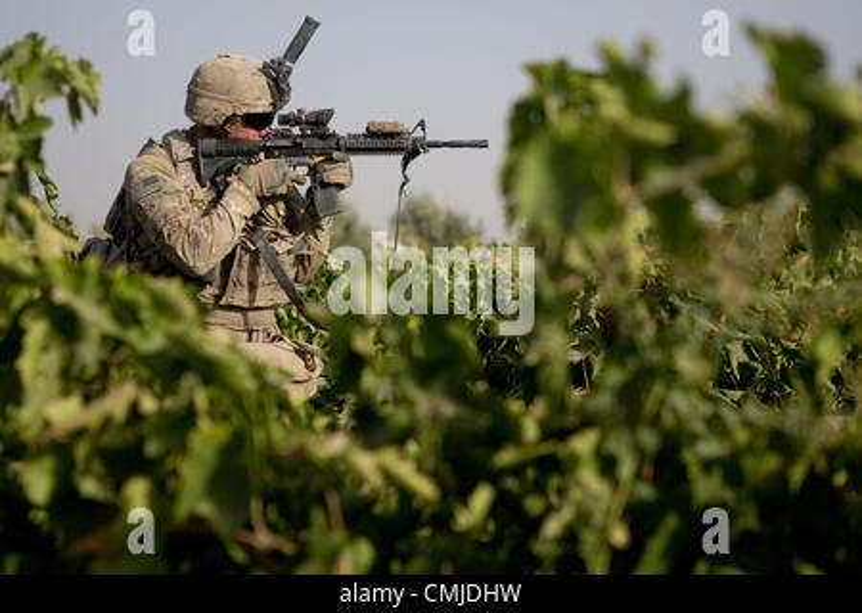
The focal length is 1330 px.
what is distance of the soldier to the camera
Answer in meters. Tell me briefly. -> The soldier lies at roughly 3.52 m from the camera.
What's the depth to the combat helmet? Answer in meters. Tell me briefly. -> From the lens, the combat helmet is about 3.60 m away.
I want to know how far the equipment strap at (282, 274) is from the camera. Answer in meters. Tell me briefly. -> From the lens, the equipment strap at (282, 274) is about 3.70 m away.
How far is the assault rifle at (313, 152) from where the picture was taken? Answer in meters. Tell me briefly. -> The assault rifle at (313, 152) appears at a camera distance of 3.81 m.
